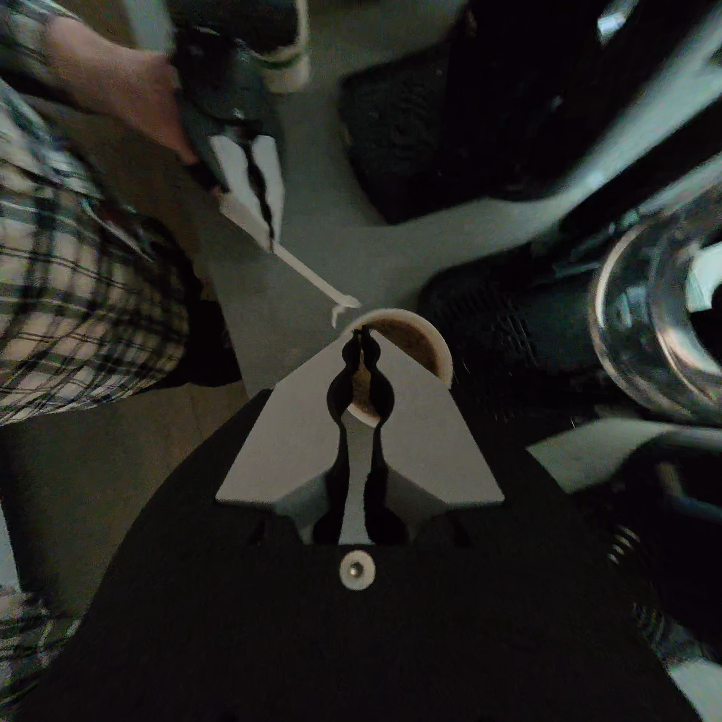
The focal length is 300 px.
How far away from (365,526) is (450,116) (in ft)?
1.51

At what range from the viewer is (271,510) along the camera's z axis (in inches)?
2.46

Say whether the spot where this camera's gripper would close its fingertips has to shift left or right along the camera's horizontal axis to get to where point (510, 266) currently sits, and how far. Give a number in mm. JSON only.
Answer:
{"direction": "right", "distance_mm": 162}

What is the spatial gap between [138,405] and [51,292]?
1.16m

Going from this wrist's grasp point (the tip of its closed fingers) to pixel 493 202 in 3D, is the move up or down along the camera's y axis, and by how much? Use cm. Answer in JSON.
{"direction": "up", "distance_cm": 17.1}

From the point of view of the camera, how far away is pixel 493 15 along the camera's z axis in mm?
315

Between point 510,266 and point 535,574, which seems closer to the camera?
point 535,574

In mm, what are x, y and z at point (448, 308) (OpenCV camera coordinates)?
(93, -56, 324)

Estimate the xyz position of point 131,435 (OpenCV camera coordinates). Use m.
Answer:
(-0.914, 0.297, 1.204)

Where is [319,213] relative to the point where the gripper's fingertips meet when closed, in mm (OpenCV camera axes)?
(-48, -155, 195)

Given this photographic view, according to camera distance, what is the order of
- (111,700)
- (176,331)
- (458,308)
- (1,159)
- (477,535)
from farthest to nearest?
(176,331) → (458,308) → (1,159) → (477,535) → (111,700)

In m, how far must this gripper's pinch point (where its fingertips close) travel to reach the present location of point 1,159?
0.27

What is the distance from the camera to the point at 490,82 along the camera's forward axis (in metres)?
0.34

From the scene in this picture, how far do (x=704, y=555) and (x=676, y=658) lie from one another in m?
0.10

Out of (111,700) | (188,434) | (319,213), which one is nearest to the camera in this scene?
(111,700)

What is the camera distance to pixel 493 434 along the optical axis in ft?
0.26

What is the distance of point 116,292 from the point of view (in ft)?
1.07

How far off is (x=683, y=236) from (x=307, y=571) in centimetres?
13.0

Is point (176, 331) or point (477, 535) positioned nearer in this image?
point (477, 535)

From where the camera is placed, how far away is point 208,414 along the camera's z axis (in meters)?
1.22

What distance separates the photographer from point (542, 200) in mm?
356

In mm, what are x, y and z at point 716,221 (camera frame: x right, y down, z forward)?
(99, -39, 84)

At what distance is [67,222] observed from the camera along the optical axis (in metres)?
0.25

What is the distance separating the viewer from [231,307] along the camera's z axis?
335 mm

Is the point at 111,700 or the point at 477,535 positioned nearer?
the point at 111,700

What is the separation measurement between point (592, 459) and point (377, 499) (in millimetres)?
239

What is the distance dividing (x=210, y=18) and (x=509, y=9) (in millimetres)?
301
